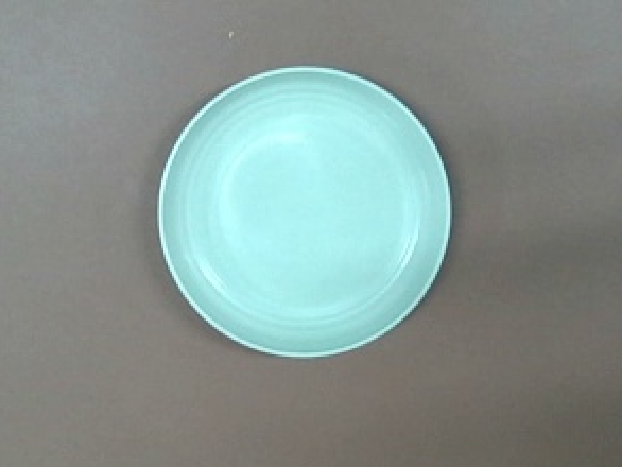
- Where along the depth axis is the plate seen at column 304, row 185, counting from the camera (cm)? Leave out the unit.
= 54.0
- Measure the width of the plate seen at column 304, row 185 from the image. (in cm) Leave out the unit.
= 18.5
